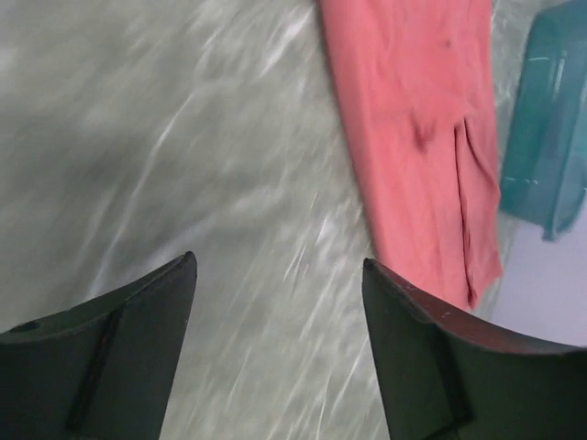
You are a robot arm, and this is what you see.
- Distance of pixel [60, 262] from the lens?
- That's 16.3cm.
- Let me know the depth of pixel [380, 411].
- Estimated at 44.4cm.
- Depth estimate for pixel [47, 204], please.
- I'd say 15.4cm.
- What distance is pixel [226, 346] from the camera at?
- 24.4cm, roughly.
